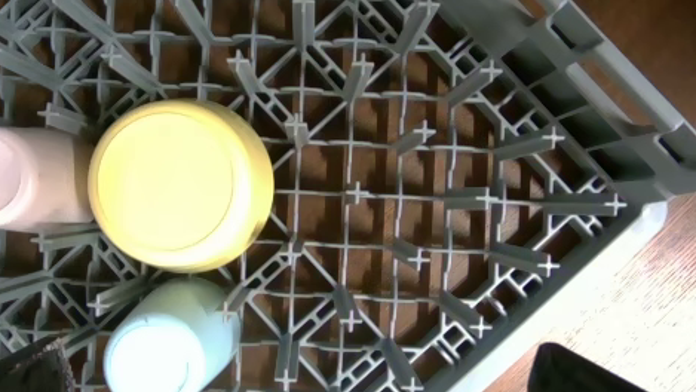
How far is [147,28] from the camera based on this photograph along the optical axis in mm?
356

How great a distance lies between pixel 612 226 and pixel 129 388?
348 millimetres

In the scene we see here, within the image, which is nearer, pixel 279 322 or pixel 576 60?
pixel 576 60

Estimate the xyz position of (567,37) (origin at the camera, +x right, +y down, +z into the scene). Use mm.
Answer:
(137, -99, 315)

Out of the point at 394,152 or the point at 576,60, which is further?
the point at 394,152

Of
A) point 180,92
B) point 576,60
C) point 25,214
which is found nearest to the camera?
point 25,214

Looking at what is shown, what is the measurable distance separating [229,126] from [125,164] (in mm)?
65

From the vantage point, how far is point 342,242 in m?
0.369

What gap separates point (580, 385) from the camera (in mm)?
83

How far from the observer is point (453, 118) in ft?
1.235

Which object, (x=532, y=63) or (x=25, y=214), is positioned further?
(x=532, y=63)

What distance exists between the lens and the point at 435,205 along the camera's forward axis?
380 mm

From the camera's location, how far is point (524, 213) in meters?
0.386

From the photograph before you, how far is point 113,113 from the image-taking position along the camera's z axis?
0.348 metres

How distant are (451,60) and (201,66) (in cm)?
18.8

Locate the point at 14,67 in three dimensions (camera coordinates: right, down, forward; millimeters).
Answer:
(-217, -84, 290)

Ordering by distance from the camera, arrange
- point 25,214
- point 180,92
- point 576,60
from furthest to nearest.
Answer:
point 180,92 → point 576,60 → point 25,214

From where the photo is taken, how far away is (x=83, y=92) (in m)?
0.349

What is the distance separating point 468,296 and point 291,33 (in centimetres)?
24.4

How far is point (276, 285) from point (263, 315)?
0.024 meters

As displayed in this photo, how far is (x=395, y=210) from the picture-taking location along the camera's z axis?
1.231ft

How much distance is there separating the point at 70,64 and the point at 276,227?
201 mm

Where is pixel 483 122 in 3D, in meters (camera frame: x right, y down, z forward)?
(0.103, -0.057, 0.382)
